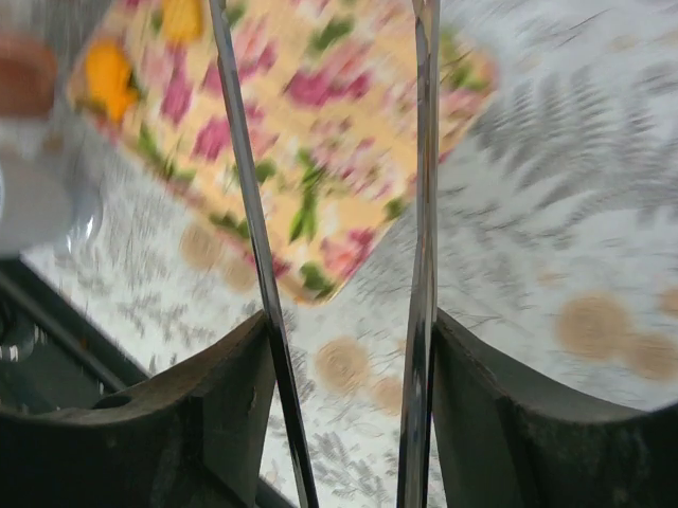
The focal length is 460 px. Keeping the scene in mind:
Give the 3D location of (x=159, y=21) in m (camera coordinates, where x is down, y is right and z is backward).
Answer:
(-0.191, -0.147, -0.380)

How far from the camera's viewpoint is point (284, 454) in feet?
1.133

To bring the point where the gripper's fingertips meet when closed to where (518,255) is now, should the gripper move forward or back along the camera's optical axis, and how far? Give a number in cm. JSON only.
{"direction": "forward", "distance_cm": 15.8}

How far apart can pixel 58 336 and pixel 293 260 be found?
0.749ft

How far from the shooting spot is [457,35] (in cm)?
32.1

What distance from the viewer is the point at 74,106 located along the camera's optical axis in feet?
1.262

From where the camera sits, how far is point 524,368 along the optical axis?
0.091 m

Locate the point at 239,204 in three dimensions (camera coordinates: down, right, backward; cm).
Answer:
(-3.8, -7.6, -35.8)

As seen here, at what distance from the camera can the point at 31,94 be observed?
1.270ft

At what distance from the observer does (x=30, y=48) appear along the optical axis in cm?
37.4

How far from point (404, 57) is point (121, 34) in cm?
24.2

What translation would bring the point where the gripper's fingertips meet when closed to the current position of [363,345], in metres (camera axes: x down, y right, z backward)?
(0.047, 0.015, -0.183)

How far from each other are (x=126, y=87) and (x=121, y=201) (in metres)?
0.094

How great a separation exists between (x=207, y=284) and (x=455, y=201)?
0.201 m

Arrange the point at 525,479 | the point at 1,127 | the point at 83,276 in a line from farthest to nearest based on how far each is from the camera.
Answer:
the point at 1,127
the point at 83,276
the point at 525,479

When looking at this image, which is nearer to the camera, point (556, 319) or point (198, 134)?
point (556, 319)

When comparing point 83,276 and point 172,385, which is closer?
point 172,385

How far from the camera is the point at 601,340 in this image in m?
0.292

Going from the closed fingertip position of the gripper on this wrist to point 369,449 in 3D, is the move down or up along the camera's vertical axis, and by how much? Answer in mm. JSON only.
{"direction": "down", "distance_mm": 122}

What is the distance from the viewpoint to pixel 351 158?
1.098ft

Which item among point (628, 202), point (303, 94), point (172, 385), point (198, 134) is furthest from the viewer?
point (198, 134)

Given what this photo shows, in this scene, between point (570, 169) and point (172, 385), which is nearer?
point (172, 385)

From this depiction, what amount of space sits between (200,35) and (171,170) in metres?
0.110

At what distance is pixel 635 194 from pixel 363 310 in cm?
19.6

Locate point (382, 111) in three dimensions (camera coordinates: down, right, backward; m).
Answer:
(-0.102, 0.032, -0.330)

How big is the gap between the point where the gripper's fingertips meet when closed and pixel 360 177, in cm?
19.9

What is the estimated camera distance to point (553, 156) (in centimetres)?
30.3
